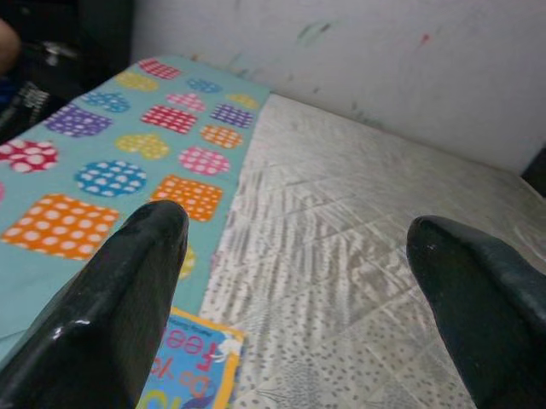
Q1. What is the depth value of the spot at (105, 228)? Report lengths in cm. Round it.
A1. It's roughly 59 cm from the lens.

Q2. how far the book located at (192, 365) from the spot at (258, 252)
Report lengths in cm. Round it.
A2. 26 cm

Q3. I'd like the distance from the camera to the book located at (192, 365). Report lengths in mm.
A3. Somewhere near 445 mm.

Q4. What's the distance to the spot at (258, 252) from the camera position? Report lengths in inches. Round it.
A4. Maybe 26 in.

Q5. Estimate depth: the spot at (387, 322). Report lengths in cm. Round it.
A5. Depth: 62 cm.

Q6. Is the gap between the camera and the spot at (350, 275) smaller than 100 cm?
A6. yes

